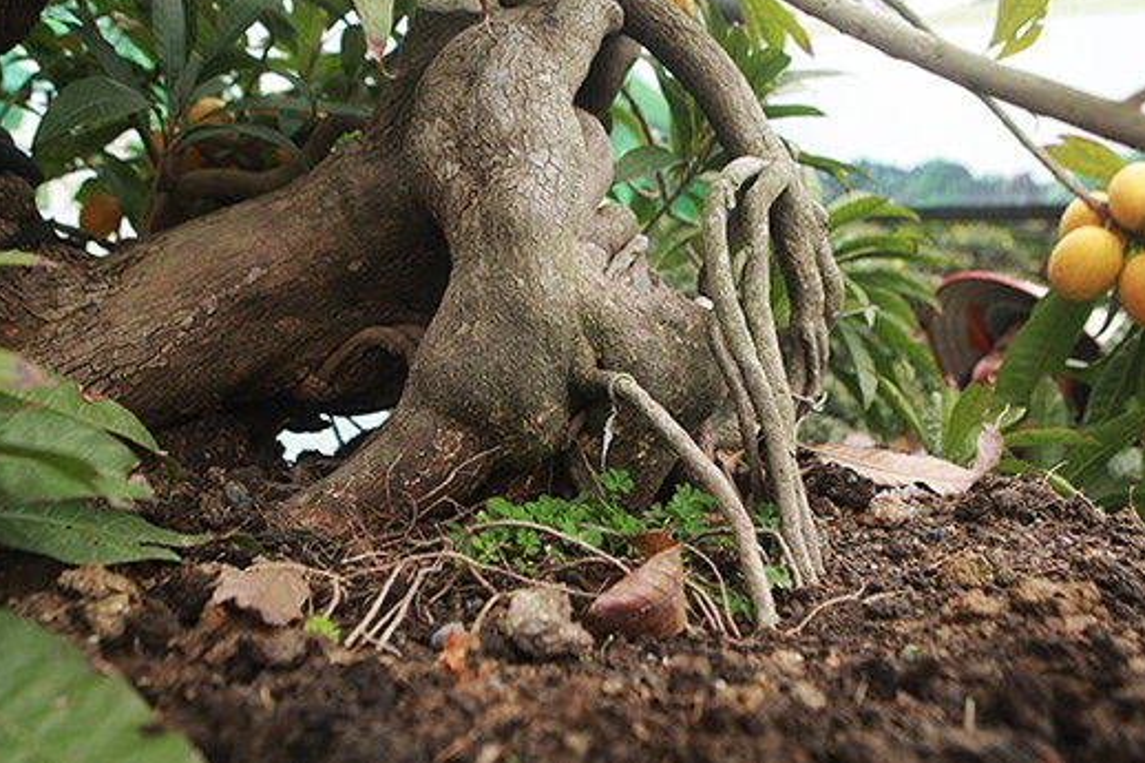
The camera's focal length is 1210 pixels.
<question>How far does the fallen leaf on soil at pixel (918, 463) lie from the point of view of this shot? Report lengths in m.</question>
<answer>0.593 m.</answer>
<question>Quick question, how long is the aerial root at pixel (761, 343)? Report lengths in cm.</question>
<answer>17.0 cm.</answer>
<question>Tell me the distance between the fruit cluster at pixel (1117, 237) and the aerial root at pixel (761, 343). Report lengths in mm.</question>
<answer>333 mm.</answer>
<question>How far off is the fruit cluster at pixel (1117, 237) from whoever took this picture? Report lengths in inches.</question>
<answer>28.2 in.</answer>
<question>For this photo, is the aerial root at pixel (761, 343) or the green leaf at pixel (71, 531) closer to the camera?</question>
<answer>The green leaf.</answer>
